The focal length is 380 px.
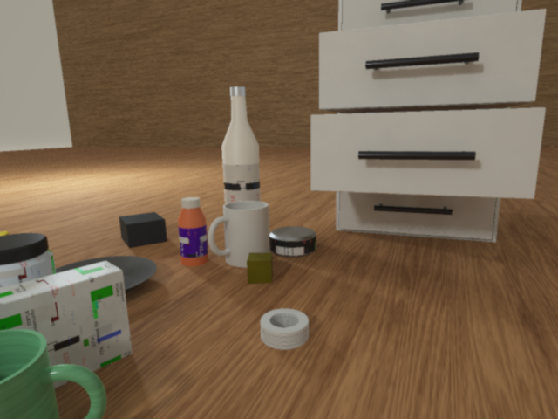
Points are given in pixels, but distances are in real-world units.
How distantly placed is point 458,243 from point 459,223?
0.037 metres

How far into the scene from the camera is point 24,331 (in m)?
0.275

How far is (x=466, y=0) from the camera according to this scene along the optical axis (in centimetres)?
61.5

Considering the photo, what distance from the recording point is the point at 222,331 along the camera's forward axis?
421 mm

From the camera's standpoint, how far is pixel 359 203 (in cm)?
77.5

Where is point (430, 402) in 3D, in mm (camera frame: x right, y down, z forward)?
(124, 158, 307)

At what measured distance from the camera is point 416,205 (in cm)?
73.7

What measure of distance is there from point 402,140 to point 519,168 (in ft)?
0.476

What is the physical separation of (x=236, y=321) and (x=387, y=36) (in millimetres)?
437

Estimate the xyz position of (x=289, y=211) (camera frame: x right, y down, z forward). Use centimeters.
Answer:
(2.9, 0.6, 100.6)

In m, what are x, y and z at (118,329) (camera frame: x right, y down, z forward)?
(-0.157, 0.117, 0.367)

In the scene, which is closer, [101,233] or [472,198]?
[472,198]

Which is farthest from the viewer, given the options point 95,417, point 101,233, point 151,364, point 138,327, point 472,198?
point 101,233

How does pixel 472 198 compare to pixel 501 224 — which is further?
pixel 501 224

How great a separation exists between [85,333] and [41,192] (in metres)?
1.298

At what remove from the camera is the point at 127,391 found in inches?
12.90

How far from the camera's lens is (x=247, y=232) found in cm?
60.0

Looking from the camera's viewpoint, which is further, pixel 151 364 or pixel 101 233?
pixel 101 233

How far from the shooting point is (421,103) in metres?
0.534

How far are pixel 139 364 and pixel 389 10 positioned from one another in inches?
26.71

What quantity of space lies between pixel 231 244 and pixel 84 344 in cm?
29.3

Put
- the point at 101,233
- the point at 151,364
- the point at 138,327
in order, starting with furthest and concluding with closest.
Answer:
the point at 101,233
the point at 138,327
the point at 151,364

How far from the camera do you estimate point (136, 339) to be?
1.343ft
